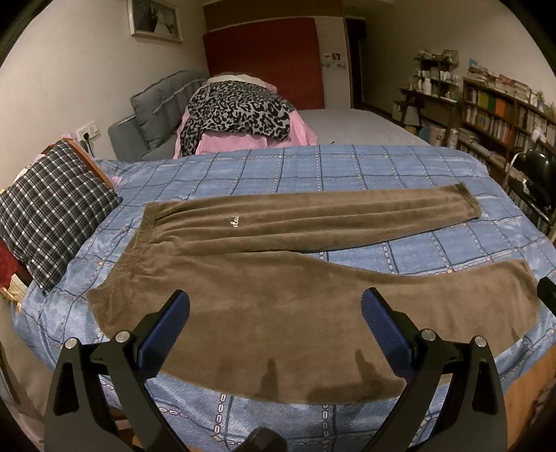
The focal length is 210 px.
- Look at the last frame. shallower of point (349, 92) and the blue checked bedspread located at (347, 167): blue checked bedspread located at (347, 167)
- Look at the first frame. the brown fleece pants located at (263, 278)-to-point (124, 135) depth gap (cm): 68.2
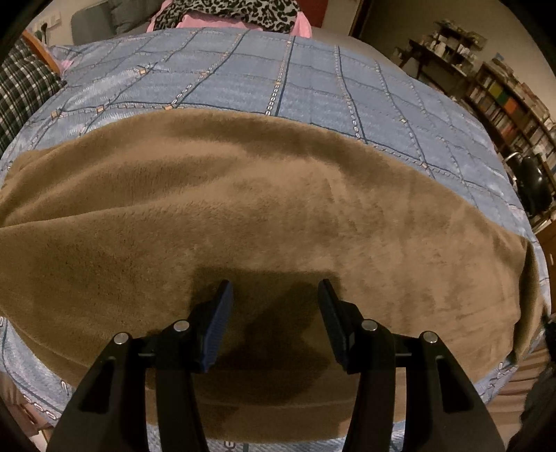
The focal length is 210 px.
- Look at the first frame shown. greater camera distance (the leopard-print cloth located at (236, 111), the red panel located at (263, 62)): red panel
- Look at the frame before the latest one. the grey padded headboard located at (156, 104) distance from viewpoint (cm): 110.7
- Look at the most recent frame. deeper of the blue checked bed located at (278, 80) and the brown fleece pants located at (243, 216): blue checked bed
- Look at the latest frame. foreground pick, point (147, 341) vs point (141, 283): point (147, 341)
